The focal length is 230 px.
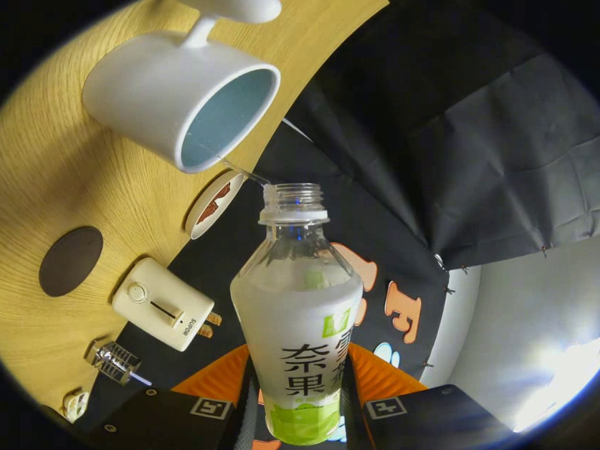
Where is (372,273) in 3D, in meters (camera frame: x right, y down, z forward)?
(0.296, 0.222, 0.907)

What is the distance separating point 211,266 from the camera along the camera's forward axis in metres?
0.61

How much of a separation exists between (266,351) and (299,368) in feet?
0.06

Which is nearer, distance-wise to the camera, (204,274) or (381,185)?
(204,274)

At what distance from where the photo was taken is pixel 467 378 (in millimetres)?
1355

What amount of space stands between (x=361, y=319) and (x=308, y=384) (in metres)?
0.80

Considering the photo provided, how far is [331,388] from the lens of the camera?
0.09 metres

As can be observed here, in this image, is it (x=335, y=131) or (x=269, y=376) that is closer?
(x=269, y=376)

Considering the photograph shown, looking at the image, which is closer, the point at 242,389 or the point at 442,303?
the point at 242,389

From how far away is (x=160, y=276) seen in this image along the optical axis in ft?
0.96

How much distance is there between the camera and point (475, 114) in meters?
0.53

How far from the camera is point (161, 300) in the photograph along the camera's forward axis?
27.7 centimetres

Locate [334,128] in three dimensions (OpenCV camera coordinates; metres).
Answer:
(0.138, -0.454, 0.879)

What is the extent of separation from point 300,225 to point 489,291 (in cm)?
273.6

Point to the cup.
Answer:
(183, 96)

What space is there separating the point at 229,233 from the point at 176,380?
1.695 ft

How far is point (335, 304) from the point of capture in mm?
79

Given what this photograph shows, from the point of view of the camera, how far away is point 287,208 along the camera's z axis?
9.0cm
